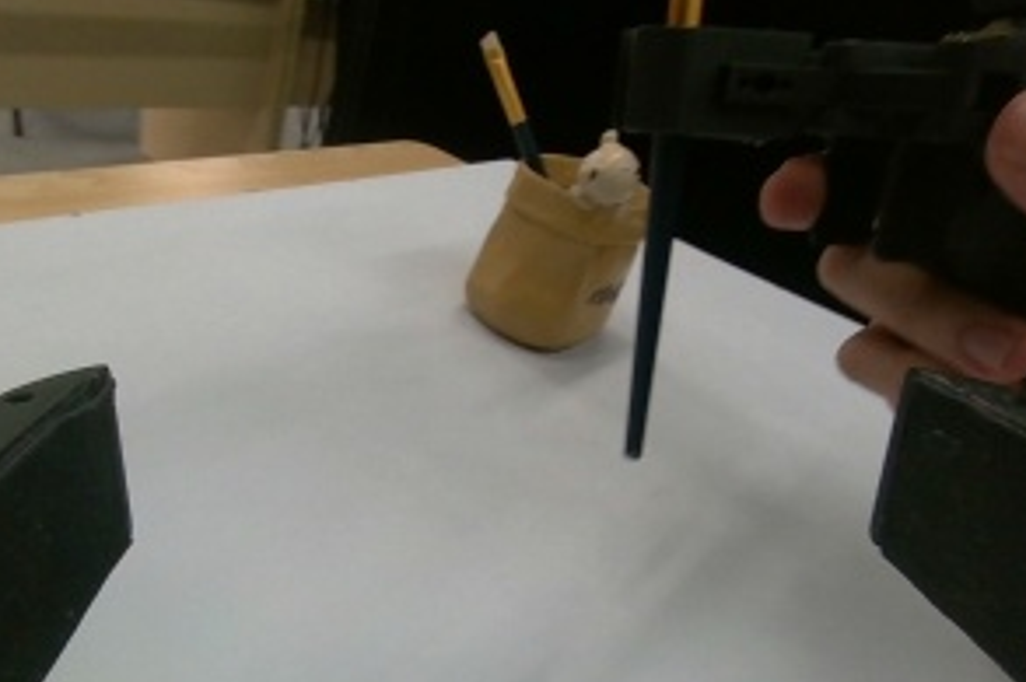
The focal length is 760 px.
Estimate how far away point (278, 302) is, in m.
0.36
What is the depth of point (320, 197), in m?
0.48
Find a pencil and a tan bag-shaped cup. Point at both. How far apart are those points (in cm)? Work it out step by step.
Pencil: pixel (498, 57), depth ~ 35.3 cm
Tan bag-shaped cup: pixel (551, 267), depth ~ 35.8 cm
Offset across the image ~ 10.1 cm
Depth offset = 35.8 - 35.3 = 0.5 cm
Straight-line distance = sqrt(offset across the image**2 + depth offset**2) = sqrt(10.1**2 + 0.5**2) = 10.1 cm
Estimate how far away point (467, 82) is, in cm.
137.1
